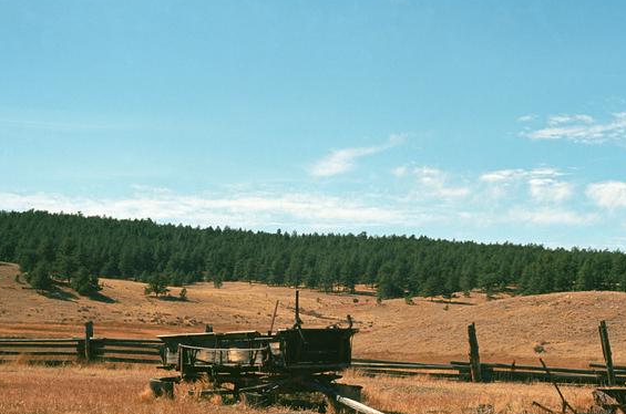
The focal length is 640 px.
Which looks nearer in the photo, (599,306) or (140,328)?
(599,306)

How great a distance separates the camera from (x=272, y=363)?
14.1 meters

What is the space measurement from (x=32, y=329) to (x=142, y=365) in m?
33.6

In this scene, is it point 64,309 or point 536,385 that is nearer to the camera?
point 536,385

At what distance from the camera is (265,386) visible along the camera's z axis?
14.1 m

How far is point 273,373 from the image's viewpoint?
14.4 metres

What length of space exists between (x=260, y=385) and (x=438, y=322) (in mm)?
36047

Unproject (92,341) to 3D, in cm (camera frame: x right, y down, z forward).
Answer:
(-876, 535, 2529)

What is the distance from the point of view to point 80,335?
1907 inches

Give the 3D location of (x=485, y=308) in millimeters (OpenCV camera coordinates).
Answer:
(13845, 8130, 50721)

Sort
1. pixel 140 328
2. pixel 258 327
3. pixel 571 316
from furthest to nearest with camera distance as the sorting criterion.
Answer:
pixel 258 327
pixel 140 328
pixel 571 316

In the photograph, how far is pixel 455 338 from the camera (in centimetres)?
4365

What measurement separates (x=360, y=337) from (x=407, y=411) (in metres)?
38.8

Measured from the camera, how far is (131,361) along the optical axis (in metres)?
25.2

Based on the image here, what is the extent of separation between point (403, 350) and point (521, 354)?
314 inches

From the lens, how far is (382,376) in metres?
23.9

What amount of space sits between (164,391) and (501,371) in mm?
14829

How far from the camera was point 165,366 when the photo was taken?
52.8ft

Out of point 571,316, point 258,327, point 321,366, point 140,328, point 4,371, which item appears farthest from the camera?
point 258,327

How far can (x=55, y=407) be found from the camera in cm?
1186

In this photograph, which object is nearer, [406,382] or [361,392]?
[361,392]

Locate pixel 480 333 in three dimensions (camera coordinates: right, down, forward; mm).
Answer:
(11627, 8823, 43981)

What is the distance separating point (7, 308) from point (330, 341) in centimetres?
6887
